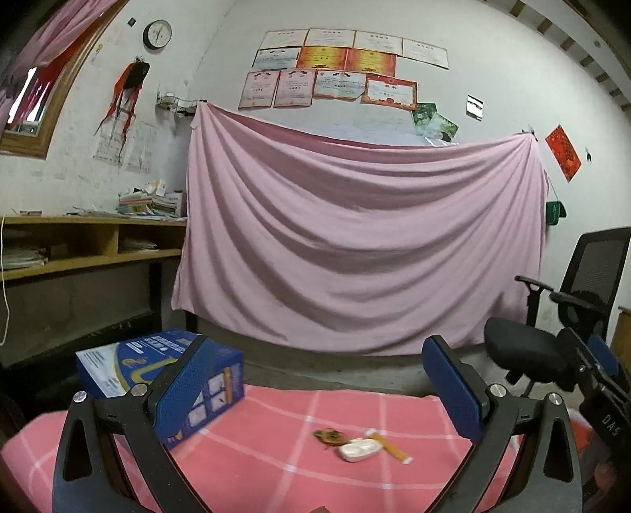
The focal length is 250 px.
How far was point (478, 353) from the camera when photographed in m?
0.982

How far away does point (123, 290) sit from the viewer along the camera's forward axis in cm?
97.8

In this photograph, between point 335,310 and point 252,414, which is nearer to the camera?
point 252,414

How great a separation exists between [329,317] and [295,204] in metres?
0.506

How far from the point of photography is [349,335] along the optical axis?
3.344 feet

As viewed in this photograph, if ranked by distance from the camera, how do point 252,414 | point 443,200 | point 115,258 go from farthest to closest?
point 443,200
point 115,258
point 252,414

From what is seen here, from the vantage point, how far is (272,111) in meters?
1.084

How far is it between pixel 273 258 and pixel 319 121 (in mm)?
689

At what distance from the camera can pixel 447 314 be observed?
96.8 centimetres

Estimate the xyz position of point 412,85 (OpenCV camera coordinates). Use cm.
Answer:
(50.4, -90.6, 98.1)

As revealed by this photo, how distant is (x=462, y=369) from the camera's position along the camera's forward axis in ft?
0.236

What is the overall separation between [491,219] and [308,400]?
1.111m

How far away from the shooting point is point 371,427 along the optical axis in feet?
0.880

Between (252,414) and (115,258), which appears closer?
(252,414)

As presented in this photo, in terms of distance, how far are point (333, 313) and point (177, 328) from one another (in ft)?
2.986

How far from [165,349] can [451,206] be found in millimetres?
1122

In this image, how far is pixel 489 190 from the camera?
3.033ft

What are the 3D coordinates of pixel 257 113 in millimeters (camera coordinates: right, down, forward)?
(-299, -746, 1094)

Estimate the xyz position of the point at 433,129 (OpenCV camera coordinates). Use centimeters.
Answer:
(57.6, -62.7, 98.6)

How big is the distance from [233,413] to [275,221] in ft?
2.792

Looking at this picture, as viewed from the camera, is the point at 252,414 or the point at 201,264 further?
the point at 201,264

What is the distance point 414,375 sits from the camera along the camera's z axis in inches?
41.88

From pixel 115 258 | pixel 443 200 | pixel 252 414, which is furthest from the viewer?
pixel 443 200
